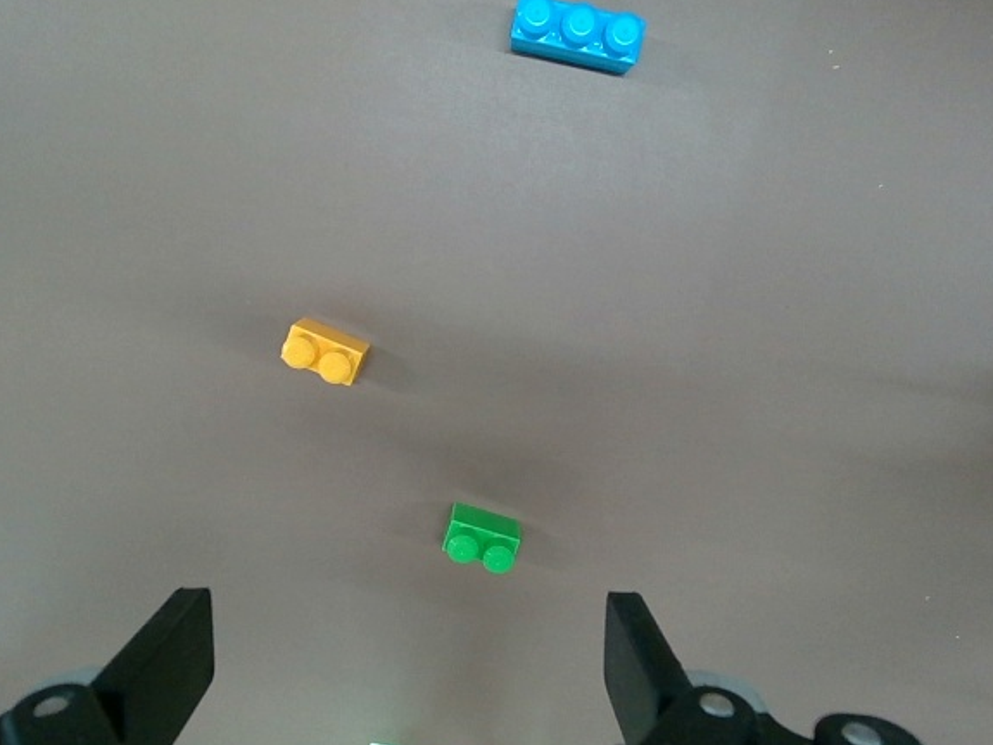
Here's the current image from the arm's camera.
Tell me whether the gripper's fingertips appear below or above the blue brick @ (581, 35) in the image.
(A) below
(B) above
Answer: A
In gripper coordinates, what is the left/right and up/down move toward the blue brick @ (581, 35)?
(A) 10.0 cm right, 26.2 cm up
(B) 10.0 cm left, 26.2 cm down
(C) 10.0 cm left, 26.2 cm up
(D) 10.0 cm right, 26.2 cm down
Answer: A
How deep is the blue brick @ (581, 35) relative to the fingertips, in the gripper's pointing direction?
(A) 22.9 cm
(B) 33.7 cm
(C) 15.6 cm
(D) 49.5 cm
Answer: B
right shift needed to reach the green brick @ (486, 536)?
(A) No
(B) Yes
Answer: B
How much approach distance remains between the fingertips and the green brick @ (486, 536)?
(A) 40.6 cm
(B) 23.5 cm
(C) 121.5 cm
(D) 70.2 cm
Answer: A
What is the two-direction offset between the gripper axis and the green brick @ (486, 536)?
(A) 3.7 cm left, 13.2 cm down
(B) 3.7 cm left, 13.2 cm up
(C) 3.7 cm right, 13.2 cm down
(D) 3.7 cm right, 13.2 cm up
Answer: C
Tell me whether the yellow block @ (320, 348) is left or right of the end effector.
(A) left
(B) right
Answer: A
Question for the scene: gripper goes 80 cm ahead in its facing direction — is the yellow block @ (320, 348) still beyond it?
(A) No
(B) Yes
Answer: A
